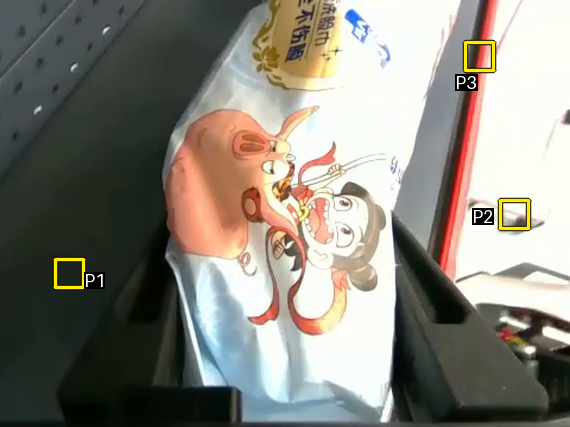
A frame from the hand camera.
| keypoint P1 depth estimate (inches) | 9.5 |
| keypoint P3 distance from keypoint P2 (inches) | 44.7 |
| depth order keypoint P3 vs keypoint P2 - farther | keypoint P2 |
